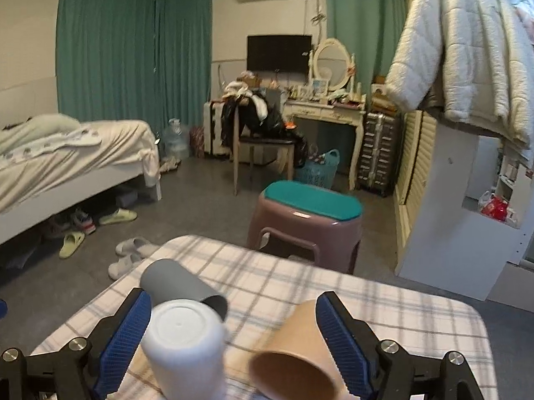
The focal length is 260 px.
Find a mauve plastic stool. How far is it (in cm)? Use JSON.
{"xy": [308, 219], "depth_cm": 67.8}
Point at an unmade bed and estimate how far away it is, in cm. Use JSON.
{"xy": [25, 165], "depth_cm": 94.0}
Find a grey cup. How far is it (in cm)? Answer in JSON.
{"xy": [180, 282], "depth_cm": 27.9}
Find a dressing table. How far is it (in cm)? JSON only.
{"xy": [327, 110], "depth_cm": 198.2}
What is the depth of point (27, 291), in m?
0.961
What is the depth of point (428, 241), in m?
0.948
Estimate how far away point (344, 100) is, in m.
1.916
